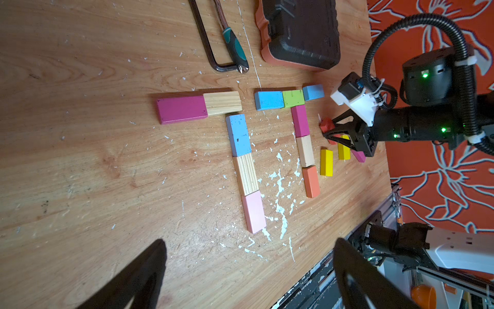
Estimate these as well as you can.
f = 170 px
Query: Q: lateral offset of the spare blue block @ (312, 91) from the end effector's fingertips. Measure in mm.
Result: Roughly 142 mm to the right for the spare blue block @ (312, 91).
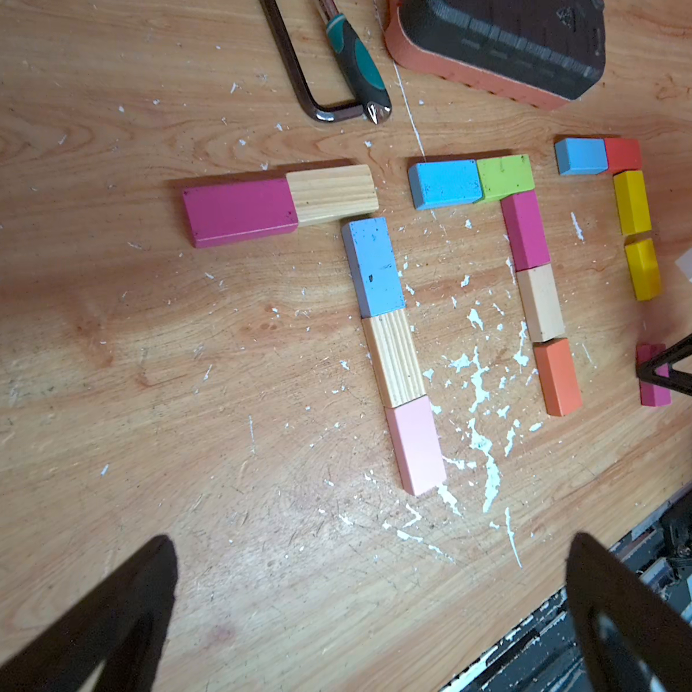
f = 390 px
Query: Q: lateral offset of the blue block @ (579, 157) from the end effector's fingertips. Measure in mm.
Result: Roughly 199 mm to the right for the blue block @ (579, 157).
